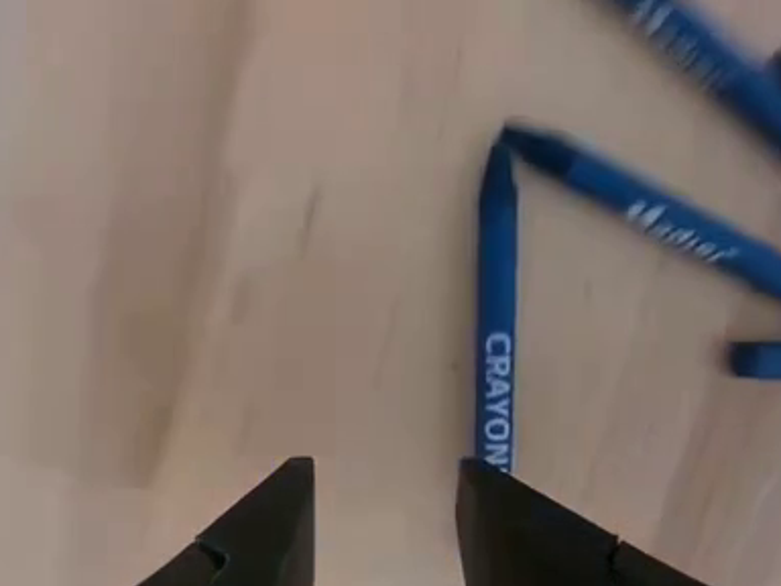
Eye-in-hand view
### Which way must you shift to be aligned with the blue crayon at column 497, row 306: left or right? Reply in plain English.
Measured against the claw, the blue crayon at column 497, row 306 lies right.

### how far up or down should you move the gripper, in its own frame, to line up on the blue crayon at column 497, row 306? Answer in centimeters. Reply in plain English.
In end-effector coordinates, the vertical delta from the gripper's pointing axis to the blue crayon at column 497, row 306 is 2.1 cm up.

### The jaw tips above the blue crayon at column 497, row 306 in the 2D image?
No.

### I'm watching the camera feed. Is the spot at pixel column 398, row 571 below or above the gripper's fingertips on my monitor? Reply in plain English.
In the photo, the spot at pixel column 398, row 571 is below the gripper's fingertips.

